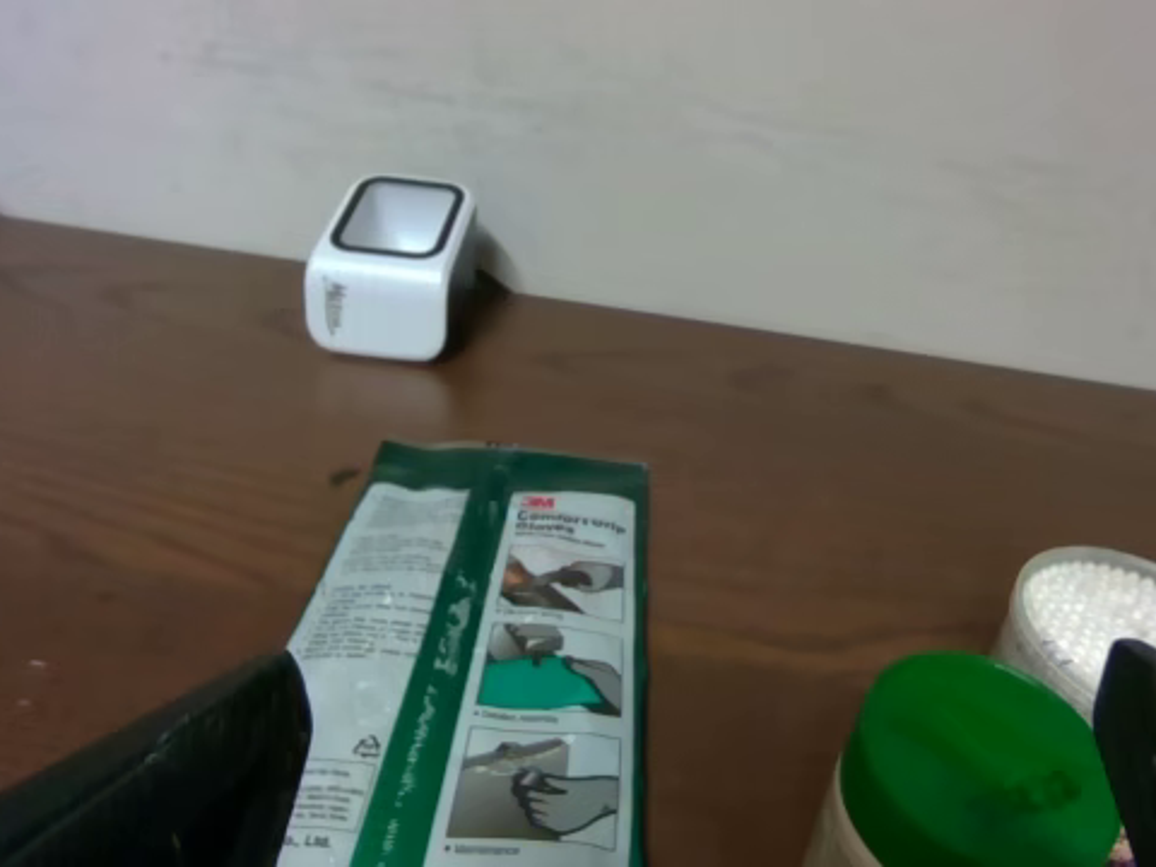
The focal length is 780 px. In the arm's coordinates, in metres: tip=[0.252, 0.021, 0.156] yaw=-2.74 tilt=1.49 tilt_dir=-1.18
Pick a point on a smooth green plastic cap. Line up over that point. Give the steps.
Smooth green plastic cap: at (971, 762)
Where the gripper would land: below the picture
Offset right in the picture ≈ 0.078 m
Offset up in the picture ≈ 0.064 m
Picture right, in the arm's axes = (cos(yaw), sin(yaw)) = (cos(-2.74), sin(-2.74)) = (-0.920, -0.391)
Picture up, in the arm's axes = (-sin(yaw), cos(yaw)) = (0.391, -0.920)
Move = offset right * picture right + offset up * picture up = 0.078 * (-0.920, -0.391) + 0.064 * (0.391, -0.920) = (-0.047, -0.089) m
Goal = tip + move = (0.252, 0.021) + (-0.047, -0.089) = (0.205, -0.068) m
Distance to move = sqrt((-0.047)^2 + (-0.089)^2) = 0.101 m
Lined up before moving (within 0.02 m)? 0.101 >= 0.02, so no
